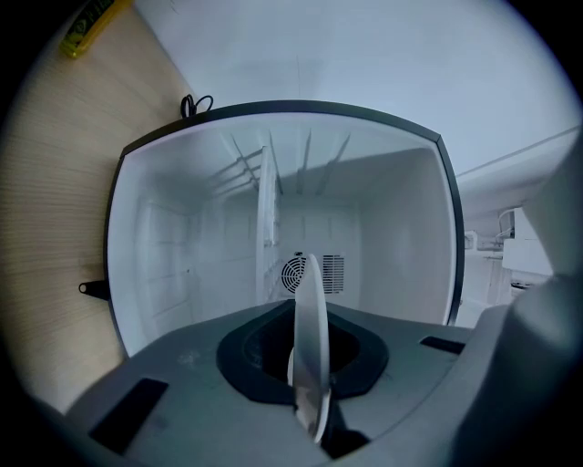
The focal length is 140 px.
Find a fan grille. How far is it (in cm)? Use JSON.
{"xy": [292, 273], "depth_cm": 27.2}
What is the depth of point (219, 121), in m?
0.10
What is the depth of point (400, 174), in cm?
14.6
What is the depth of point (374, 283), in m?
0.23
